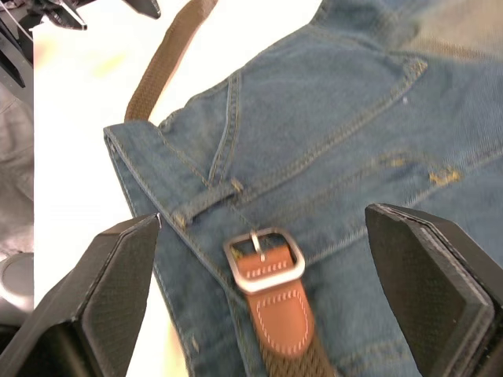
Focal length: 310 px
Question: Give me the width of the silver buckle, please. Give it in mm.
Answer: 40 mm.

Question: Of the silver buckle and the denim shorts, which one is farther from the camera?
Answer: The denim shorts.

